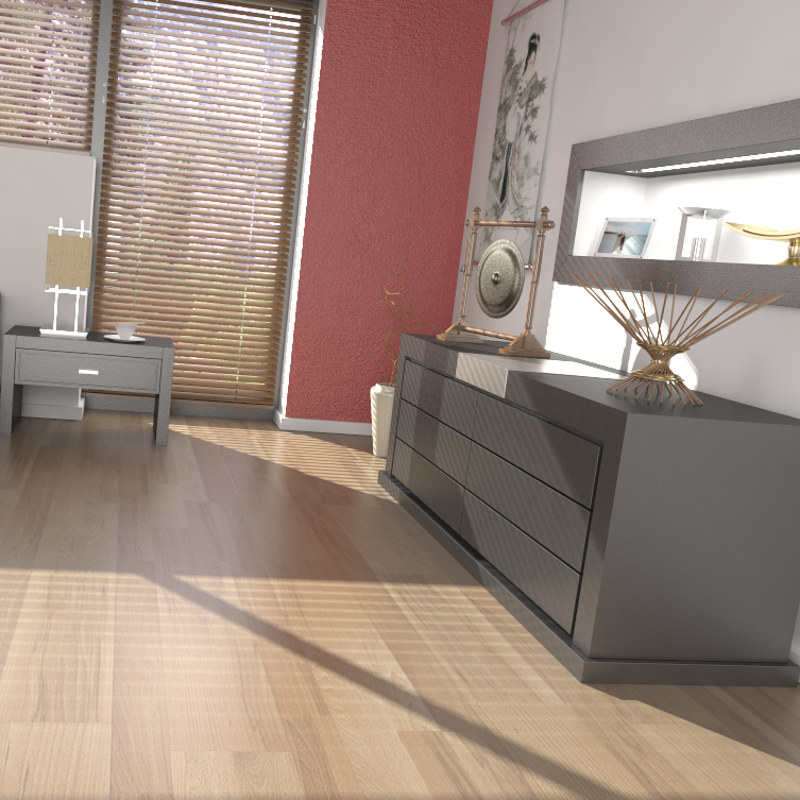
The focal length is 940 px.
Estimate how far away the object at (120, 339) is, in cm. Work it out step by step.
Endpoints: (104, 337), (145, 340)
True size ≈ 17.9 cm
Size in the image = sqrt((145 - 104)^2 + (340 - 337)^2) = 41 px
Distance from the camera = focal length * true size / size in the image = 940 * 17.9 / 41 = 410.4 cm
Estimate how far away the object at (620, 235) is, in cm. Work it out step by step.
Endpoints: (593, 254), (655, 220)
True size ≈ 25.1 cm
Size in the image = sqrt((655 - 593)^2 + (254 - 220)^2) = 71 px
Distance from the camera = focal length * true size / size in the image = 940 * 25.1 / 71 = 332.3 cm
